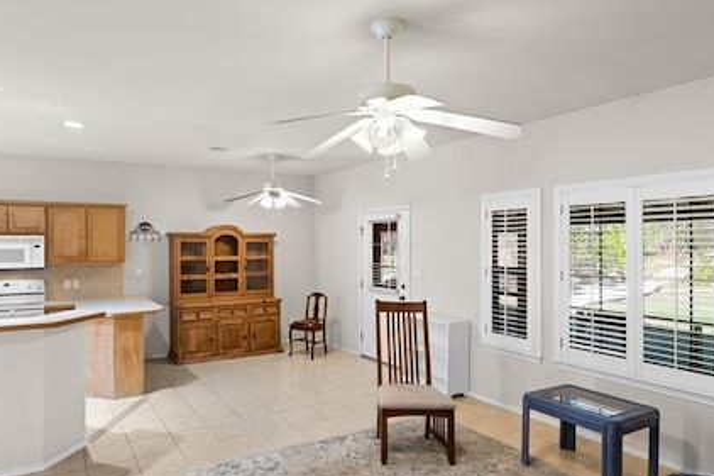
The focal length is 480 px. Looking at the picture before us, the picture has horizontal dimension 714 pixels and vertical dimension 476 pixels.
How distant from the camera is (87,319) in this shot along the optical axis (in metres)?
3.54

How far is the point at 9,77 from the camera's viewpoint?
9.85 ft

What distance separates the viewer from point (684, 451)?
376 centimetres

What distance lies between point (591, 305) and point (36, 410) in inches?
174

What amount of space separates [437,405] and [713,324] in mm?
1918

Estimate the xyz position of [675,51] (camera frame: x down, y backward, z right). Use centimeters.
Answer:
(-110, -320, 186)

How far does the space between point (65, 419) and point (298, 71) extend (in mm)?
3092

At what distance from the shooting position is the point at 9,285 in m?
5.09

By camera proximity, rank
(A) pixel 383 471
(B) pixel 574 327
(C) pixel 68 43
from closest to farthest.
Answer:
(C) pixel 68 43 → (A) pixel 383 471 → (B) pixel 574 327

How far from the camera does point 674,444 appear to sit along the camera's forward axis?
12.5ft

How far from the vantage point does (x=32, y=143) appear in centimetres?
488

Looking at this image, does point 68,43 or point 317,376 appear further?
point 317,376

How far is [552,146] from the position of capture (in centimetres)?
460

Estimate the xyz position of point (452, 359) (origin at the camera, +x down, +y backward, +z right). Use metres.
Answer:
(1.29, -5.20, 0.96)

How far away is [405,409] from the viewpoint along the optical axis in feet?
11.8

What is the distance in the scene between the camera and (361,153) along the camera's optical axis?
5990mm

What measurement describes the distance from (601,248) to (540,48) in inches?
75.6

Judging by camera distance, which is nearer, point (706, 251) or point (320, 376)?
point (706, 251)

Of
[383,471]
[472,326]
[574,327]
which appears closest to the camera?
[383,471]

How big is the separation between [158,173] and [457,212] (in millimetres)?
4081

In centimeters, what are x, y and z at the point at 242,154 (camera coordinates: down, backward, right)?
(-104, -587, -146)

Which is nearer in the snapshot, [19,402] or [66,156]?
[19,402]

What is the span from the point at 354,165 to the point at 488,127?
15.2 feet
